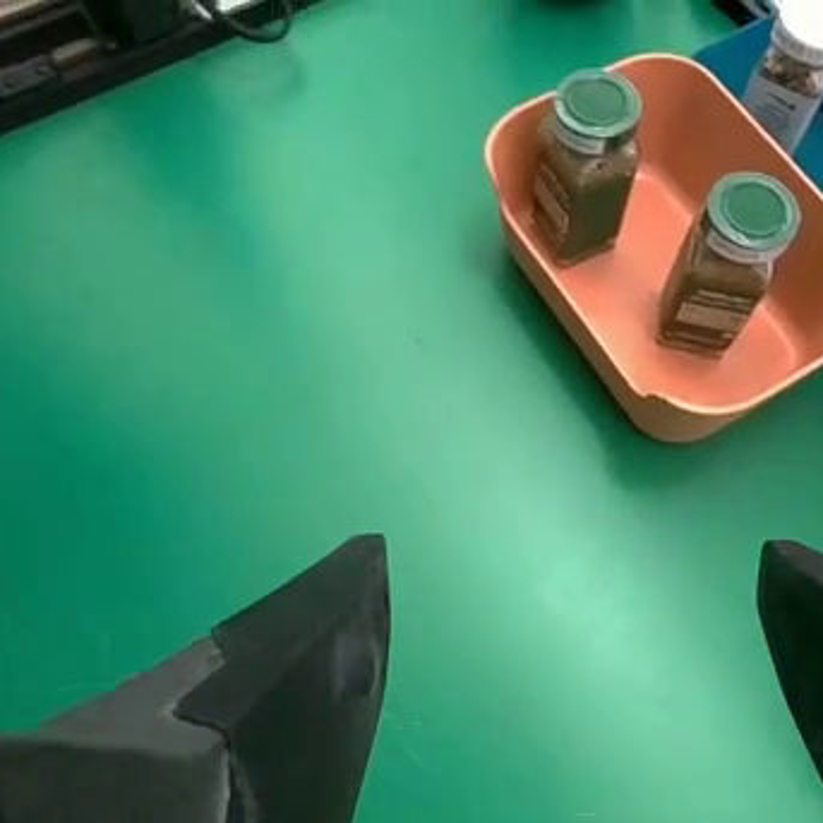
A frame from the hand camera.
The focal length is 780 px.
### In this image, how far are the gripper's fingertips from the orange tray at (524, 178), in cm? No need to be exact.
39 cm

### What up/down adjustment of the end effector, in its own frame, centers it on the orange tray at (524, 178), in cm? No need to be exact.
4 cm up

